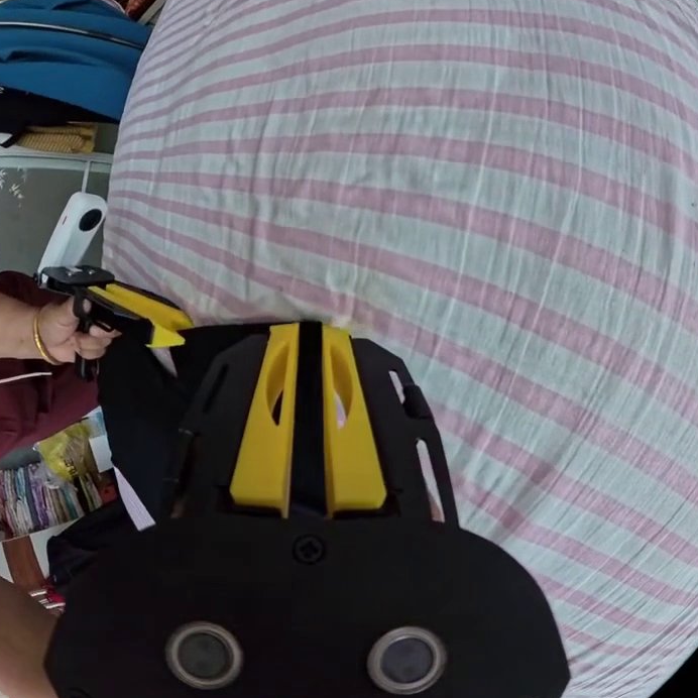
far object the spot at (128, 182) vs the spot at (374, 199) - the spot at (128, 182)
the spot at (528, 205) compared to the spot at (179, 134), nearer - the spot at (528, 205)
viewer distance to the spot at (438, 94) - 14.1cm
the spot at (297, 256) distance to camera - 23.0cm
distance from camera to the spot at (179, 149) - 29.5cm
